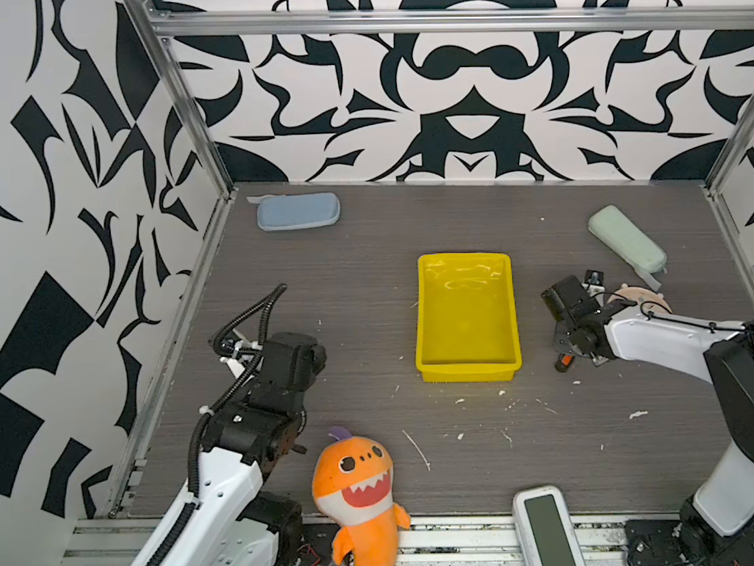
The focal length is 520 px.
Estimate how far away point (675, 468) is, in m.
0.830
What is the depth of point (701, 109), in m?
1.122
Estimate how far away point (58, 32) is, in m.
0.753
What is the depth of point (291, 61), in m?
1.031
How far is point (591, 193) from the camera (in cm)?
125.4
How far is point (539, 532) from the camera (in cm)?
73.1
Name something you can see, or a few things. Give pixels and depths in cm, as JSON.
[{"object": "white framed tablet device", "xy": [552, 549], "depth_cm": 71.4}, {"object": "orange shark plush toy", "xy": [352, 480], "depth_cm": 73.4}, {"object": "yellow plastic bin", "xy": [467, 328], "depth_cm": 100.4}, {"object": "green pencil case", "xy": [639, 251], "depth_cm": 108.5}]
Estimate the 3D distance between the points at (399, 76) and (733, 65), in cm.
67.3
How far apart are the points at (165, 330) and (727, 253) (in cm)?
119.9
